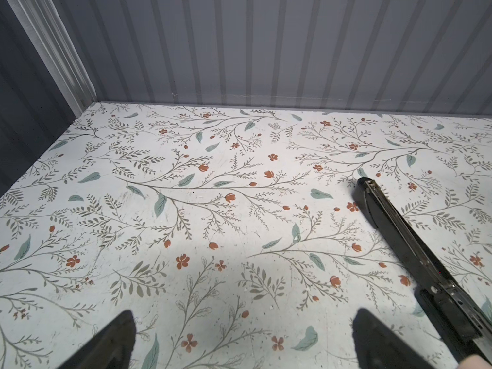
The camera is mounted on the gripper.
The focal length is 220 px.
To bring the small stapler near [447, 295] to the middle of the view, should the viewport pan left or right? Answer in JSON.

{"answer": "right"}

Camera's-eye view: which sideways move, right or left, would carry the gripper clear of the small stapler near [447, 295]? Answer in JSON.

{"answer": "left"}

Seen from the wrist camera, if the arm fetches the long black stapler near [405, 238] and brings it back to the gripper's starting point, is the trip out a move to the left? Answer in JSON.

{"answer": "no"}

